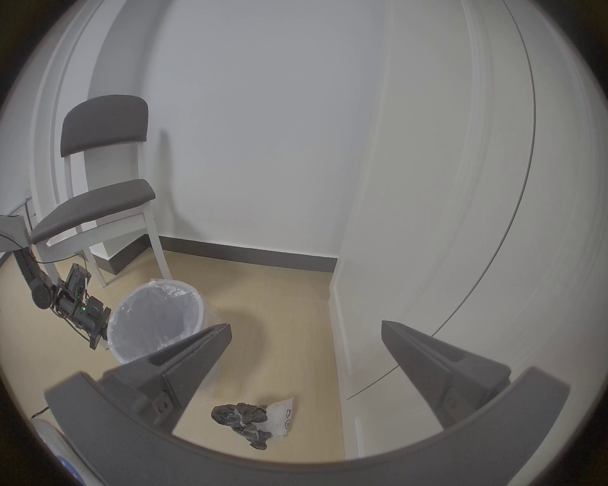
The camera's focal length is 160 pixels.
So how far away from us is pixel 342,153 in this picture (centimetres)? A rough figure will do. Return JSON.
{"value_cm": 58}
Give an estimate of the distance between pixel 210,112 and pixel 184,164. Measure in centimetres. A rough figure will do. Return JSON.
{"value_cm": 25}
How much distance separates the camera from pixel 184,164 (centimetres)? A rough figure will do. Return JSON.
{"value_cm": 58}
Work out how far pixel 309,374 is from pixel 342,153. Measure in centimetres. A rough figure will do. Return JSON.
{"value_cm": 77}
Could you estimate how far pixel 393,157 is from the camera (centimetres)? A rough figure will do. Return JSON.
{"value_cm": 26}
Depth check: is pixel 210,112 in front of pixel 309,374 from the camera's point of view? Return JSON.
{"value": false}
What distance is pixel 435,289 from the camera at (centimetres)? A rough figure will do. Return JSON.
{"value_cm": 15}
